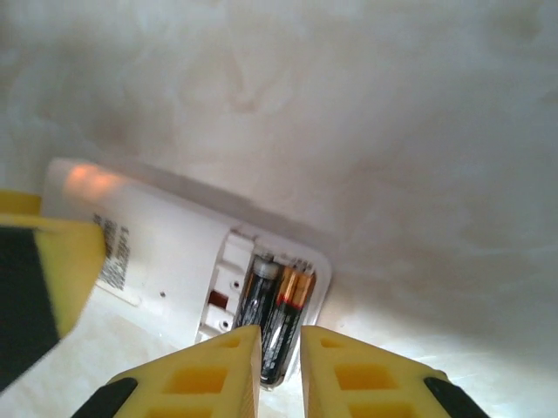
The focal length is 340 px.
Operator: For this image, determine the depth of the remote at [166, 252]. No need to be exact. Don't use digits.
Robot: one hundred twenty-four millimetres
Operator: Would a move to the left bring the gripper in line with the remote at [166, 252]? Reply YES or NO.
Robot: YES
